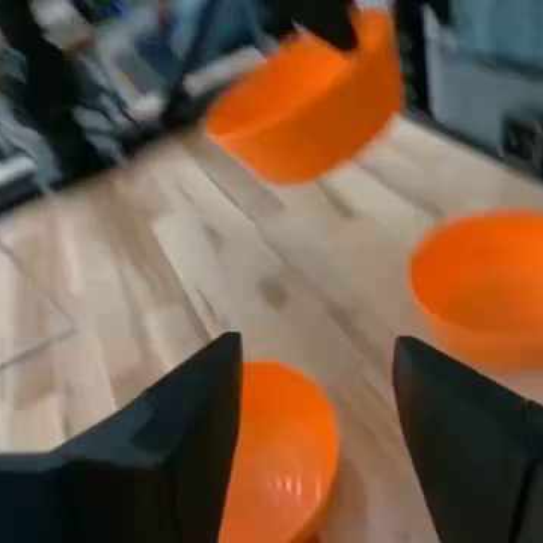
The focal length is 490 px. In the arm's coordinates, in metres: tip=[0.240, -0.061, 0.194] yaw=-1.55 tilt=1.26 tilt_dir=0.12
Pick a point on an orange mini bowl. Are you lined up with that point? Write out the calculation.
Orange mini bowl: pixel (509, 266)
Where the gripper would land if lowered vertically: below the picture
Error right in the picture ≈ 0.113 m
Error up in the picture ≈ 0.220 m
Picture right, in the arm's axes = (cos(yaw), sin(yaw)) = (cos(-1.55), sin(-1.55)) = (0.021, -1.000)
Picture up, in the arm's axes = (-sin(yaw), cos(yaw)) = (1.000, 0.021)
Move = error right × picture right + error up × picture up = 0.113 × (0.021, -1.000) + 0.220 × (1.000, 0.021) = (0.222, -0.108) m
Target = tip + move = (0.240, -0.061) + (0.222, -0.108) = (0.462, -0.169) m
Length of the move = √(0.222² + (-0.108)²) = 0.247 m
Lined up (within 0.02 m)? 0.247 ≥ 0.02, so no
